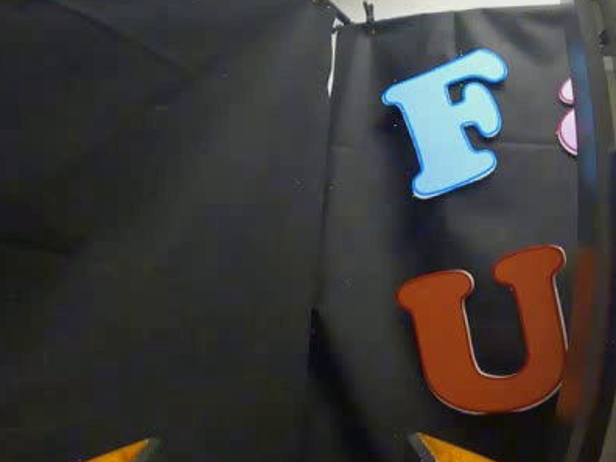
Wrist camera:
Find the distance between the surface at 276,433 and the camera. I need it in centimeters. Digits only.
96.9
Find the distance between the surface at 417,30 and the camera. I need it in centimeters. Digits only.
113.0
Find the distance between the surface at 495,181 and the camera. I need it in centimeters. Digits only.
96.4
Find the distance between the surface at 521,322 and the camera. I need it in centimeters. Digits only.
86.7
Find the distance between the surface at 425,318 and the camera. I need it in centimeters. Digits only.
99.7
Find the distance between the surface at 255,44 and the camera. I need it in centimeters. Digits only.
90.3
